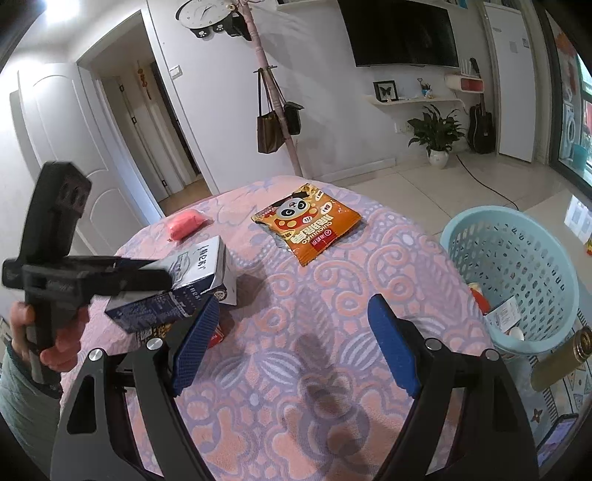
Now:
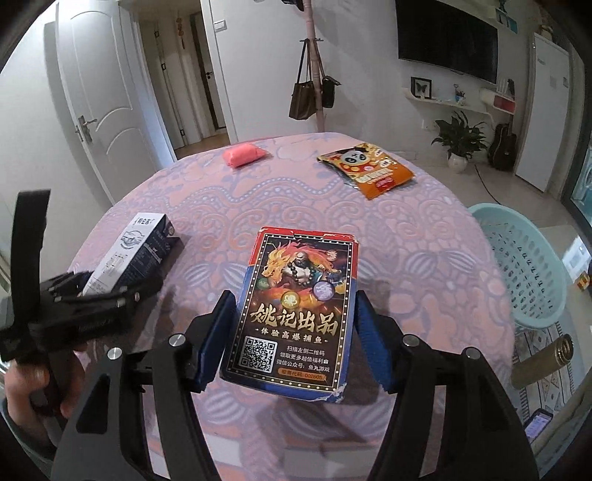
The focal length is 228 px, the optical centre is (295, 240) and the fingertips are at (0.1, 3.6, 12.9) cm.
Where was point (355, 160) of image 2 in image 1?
[293, 211]
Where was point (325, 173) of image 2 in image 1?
[259, 237]
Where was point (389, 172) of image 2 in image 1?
[329, 221]
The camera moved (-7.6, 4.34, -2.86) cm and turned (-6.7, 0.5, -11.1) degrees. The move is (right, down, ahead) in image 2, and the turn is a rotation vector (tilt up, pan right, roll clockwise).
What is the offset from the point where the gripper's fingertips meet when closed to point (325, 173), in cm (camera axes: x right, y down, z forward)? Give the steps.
In image 1: (259, 237)
Lens distortion: small
Corrected for the turn = (259, 237) rotated by (6.7, -0.5, 11.1) degrees = (260, 203)
Shift in x = 260 − 325 = -65 px
Pixels from centre = 260 − 295 = -35 px
Depth = (focal length × move right − pixels from centre × move ahead) ÷ shift = (228 × (-7.6) − (-35) × (-2.86)) ÷ (-65) = (-1732.8 − 100.1) ÷ (-65) = -1832.9 ÷ (-65) = 28.2 cm
Right of the camera ≈ 3.8 cm
Down from the camera ≈ -8.6 cm
From the fingertips = (right, down, depth) − fingertips = (3.8, -8.6, 28.2) − (0.1, 3.6, 12.9) = (3.7, -12.2, 15.3) cm
Between the fingers? no
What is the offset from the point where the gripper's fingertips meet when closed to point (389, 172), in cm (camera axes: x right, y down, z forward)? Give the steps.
In image 1: (329, 221)
Lens distortion: too large to triangulate
Estimated depth ≈ 24.8 cm
Right of the camera ≈ 11.3 cm
Down from the camera ≈ -8.1 cm
From the fingertips = (right, down, depth) − fingertips = (11.3, -8.1, 24.8) − (0.1, 3.6, 12.9) = (11.2, -11.7, 11.9) cm
Between the fingers? no
